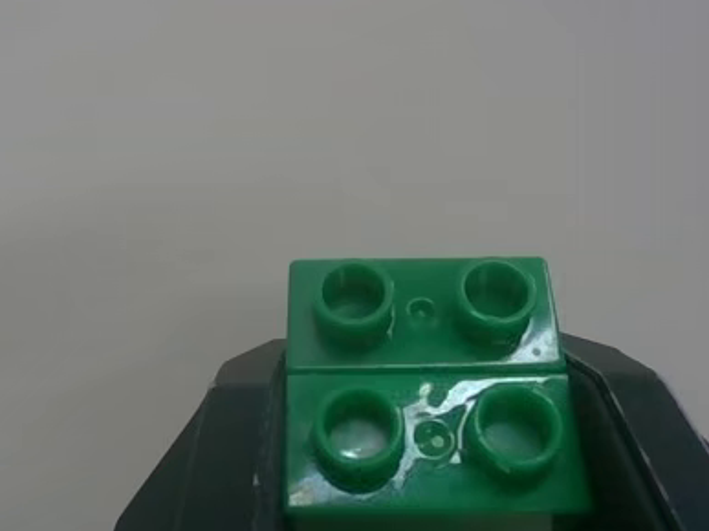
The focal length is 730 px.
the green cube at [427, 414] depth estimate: 7.9 cm.
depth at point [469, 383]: 8.1 cm.
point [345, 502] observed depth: 7.3 cm.
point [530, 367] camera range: 8.3 cm.
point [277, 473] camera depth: 7.4 cm.
